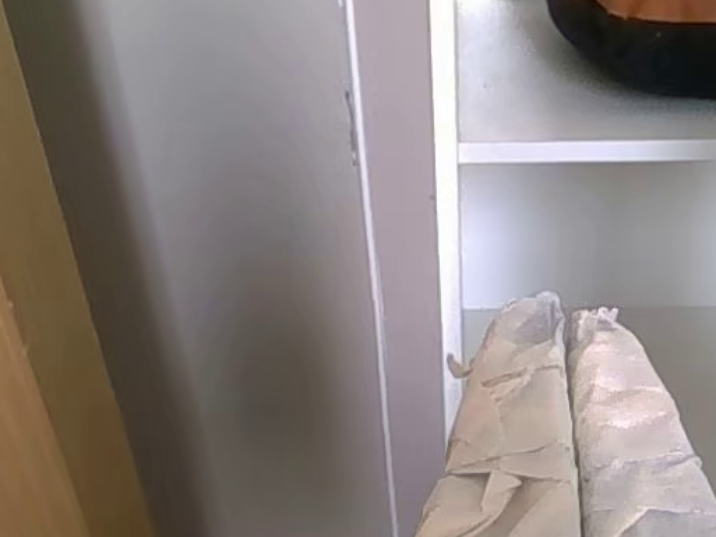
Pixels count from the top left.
[request] Depth comparison between the surface at (550,216) and the surface at (258,95): which is farther?
[reply] the surface at (550,216)
[request] how far apart the surface at (258,95) and the surface at (681,96)
[reply] 36.5 centimeters
[request] what depth is the surface at (665,257) at
[reply] 121.7 centimeters
[request] What's the range from the camera to the surface at (253,293)?
[reply] 62.7 centimeters
